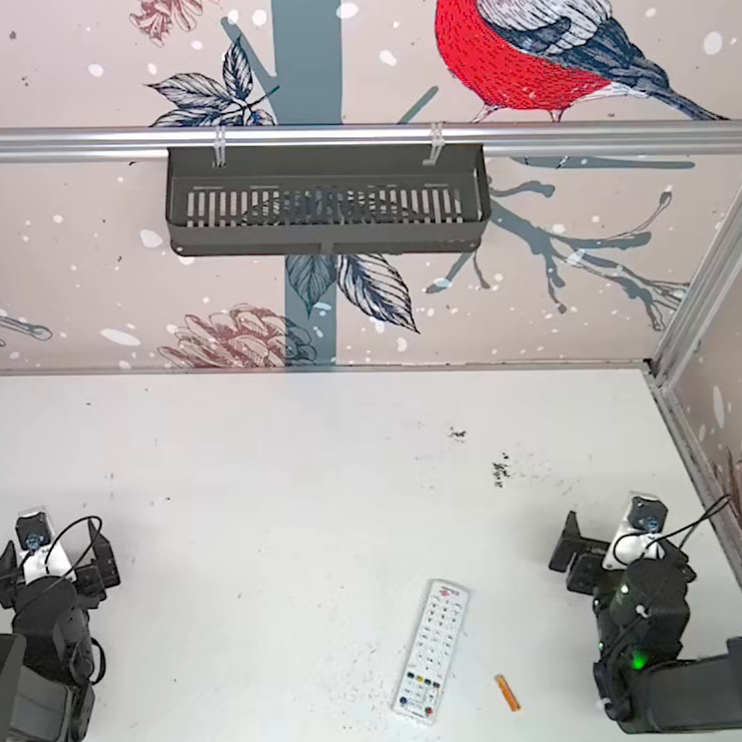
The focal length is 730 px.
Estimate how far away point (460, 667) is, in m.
0.907
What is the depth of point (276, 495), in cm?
109.0
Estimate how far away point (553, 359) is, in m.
1.290
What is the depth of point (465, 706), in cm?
87.4
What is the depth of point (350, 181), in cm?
100.7
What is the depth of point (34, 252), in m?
1.131
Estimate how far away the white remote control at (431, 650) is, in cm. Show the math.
Edges: (415, 718), (447, 583)
True size ~ 17.7 cm
Size in the image = sqrt((447 - 415)**2 + (718 - 583)**2) = 139 px
Depth = focal length * true size / size in the image = 730 * 17.7 / 139 = 93.0 cm
